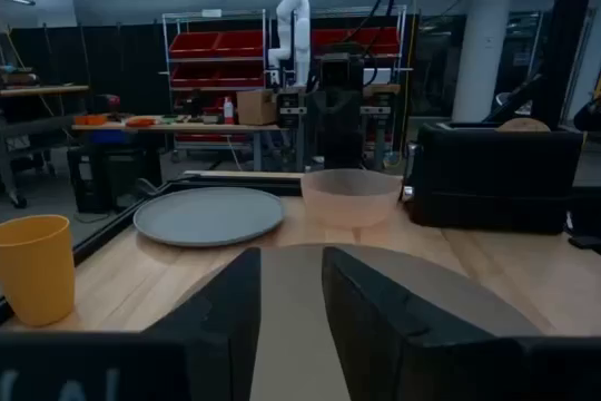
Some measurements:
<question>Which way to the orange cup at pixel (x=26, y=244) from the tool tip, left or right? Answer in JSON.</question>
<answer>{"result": "left"}</answer>
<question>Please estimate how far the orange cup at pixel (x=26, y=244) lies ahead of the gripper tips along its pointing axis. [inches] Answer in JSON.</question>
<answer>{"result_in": 8.3}</answer>
